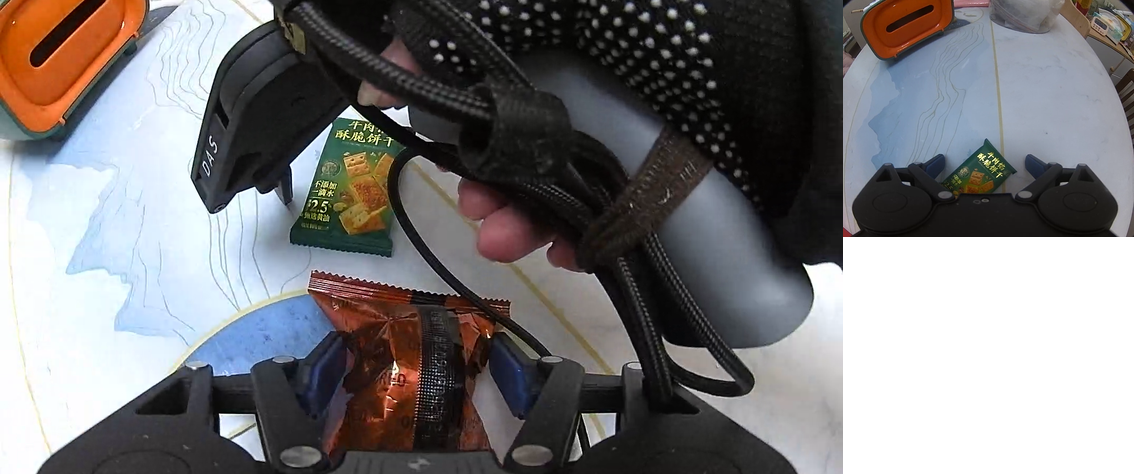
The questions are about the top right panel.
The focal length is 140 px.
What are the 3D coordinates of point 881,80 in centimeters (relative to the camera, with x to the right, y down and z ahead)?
(-21.2, -8.8, 20.3)

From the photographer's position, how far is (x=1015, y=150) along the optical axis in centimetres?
16.1

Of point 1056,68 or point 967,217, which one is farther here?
point 1056,68

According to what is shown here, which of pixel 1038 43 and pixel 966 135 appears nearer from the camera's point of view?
pixel 966 135

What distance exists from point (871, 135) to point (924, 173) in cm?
17.5

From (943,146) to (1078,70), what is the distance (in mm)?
293

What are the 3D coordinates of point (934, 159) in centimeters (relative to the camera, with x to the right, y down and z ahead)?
(-4.8, 3.2, 11.6)

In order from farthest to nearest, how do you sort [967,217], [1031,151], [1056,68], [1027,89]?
[1056,68] > [1027,89] > [1031,151] > [967,217]

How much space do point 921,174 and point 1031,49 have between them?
28.0 cm

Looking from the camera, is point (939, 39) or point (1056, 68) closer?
point (1056, 68)

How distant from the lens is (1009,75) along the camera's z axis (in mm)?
205

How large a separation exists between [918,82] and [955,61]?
0.238 ft

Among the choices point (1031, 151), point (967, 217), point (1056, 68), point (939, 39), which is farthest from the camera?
point (939, 39)

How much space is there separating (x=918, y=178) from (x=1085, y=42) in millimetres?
503

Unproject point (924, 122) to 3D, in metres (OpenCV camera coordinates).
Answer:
(-0.083, -0.003, 0.173)

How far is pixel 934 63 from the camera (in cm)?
21.5

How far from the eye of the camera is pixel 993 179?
138 millimetres

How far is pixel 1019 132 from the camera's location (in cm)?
17.0

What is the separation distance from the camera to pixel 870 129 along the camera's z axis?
0.544 ft

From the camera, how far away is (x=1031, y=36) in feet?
0.844

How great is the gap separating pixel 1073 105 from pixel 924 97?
0.237 metres

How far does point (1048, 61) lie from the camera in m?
0.223

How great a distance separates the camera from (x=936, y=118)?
0.175 metres
